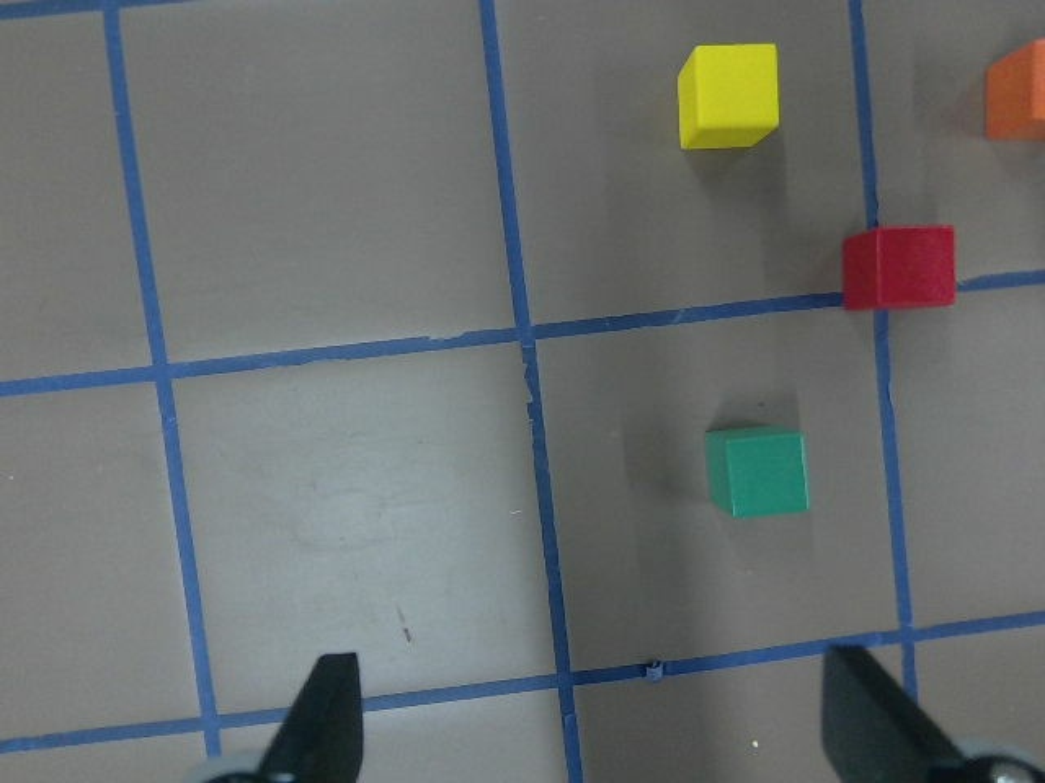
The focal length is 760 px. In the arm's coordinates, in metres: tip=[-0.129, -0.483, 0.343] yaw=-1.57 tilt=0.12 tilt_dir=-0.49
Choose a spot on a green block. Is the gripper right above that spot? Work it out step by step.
Green block: at (756, 464)
Where the gripper would land: (522, 475)
Error right in the image ≈ 0.142 m
Error up in the image ≈ 0.009 m
Image right, in the arm's axes = (cos(yaw), sin(yaw)) = (cos(-1.57), sin(-1.57)) = (0.001, -1.000)
Image up, in the arm's axes = (-sin(yaw), cos(yaw)) = (1.000, 0.001)
Move = error right × image right + error up × image up = 0.142 × (0.001, -1.000) + 0.009 × (1.000, 0.001) = (0.009, -0.142) m
Goal = tip + move = (-0.129, -0.483) + (0.009, -0.142) = (-0.120, -0.625) m
Distance to move = √(0.009² + (-0.142)²) = 0.142 m
Lined up (within 0.02 m)? 0.142 ≥ 0.02, so no
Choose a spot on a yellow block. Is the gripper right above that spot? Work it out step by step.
Yellow block: at (727, 80)
Where the gripper would land: (522, 475)
Error right in the image ≈ 0.123 m
Error up in the image ≈ 0.238 m
Image right, in the arm's axes = (cos(yaw), sin(yaw)) = (cos(-1.57), sin(-1.57)) = (0.001, -1.000)
Image up, in the arm's axes = (-sin(yaw), cos(yaw)) = (1.000, 0.001)
Move = error right × image right + error up × image up = 0.123 × (0.001, -1.000) + 0.238 × (1.000, 0.001) = (0.238, -0.123) m
Goal = tip + move = (-0.129, -0.483) + (0.238, -0.123) = (0.109, -0.606) m
Distance to move = √(0.238² + (-0.123)²) = 0.268 m
Lined up (within 0.02 m)? 0.268 ≥ 0.02, so no
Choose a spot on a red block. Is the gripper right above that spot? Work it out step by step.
Red block: at (898, 265)
Where the gripper would land: (522, 475)
Error right in the image ≈ 0.229 m
Error up in the image ≈ 0.129 m
Image right, in the arm's axes = (cos(yaw), sin(yaw)) = (cos(-1.57), sin(-1.57)) = (0.001, -1.000)
Image up, in the arm's axes = (-sin(yaw), cos(yaw)) = (1.000, 0.001)
Move = error right × image right + error up × image up = 0.229 × (0.001, -1.000) + 0.129 × (1.000, 0.001) = (0.129, -0.229) m
Goal = tip + move = (-0.129, -0.483) + (0.129, -0.229) = (0.000, -0.712) m
Distance to move = √(0.129² + (-0.229)²) = 0.263 m
Lined up (within 0.02 m)? 0.263 ≥ 0.02, so no
